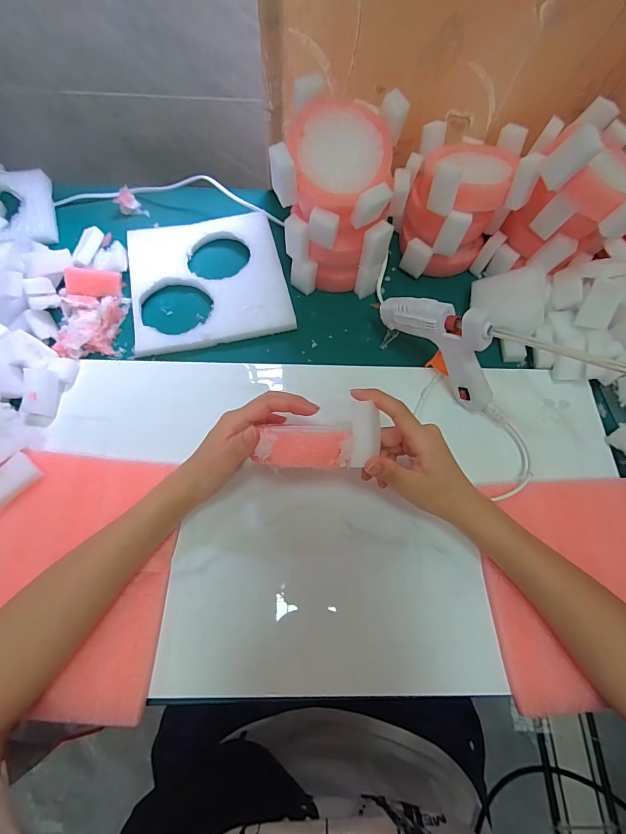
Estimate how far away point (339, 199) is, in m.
0.35
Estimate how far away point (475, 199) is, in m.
0.38
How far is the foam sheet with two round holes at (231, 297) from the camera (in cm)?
45.2
